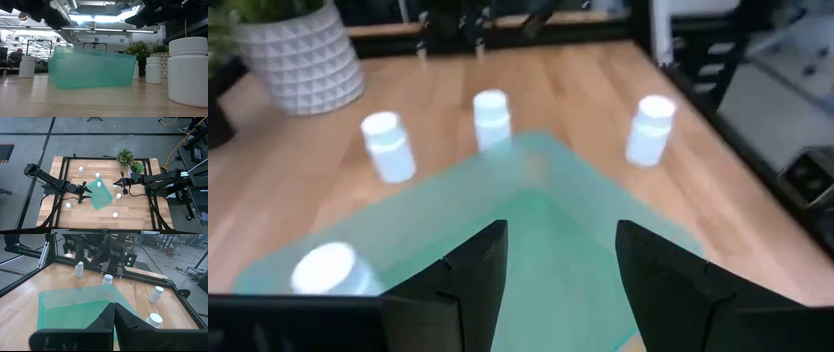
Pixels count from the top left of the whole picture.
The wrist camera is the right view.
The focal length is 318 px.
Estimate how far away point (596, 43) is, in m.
0.62
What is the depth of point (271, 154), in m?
0.39
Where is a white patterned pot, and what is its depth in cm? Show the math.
Position in the image: (301, 59)
Opposite edges: (288, 19), (315, 113)
Span in pixels = √((315 − 288)² + (113 − 19)²) = 98 px
Real span ≈ 12.0 cm
Distance = focal length × real span / span in pixels = 318 × 12.0 / 98 = 38.9 cm
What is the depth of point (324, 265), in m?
0.20
